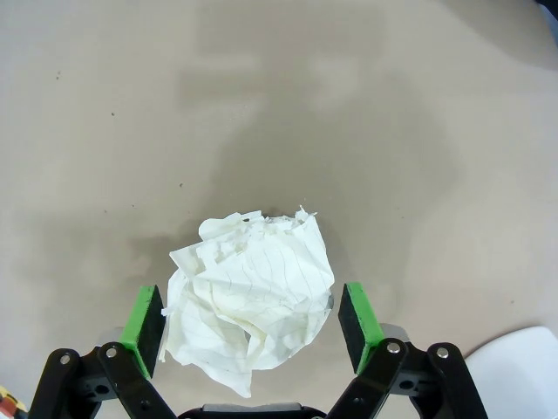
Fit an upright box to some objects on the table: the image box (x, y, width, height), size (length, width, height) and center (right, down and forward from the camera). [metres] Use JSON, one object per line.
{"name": "crumpled white paper", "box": [160, 207, 174, 190], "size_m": [0.072, 0.054, 0.054], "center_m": [-0.013, 0.031, 0.128]}

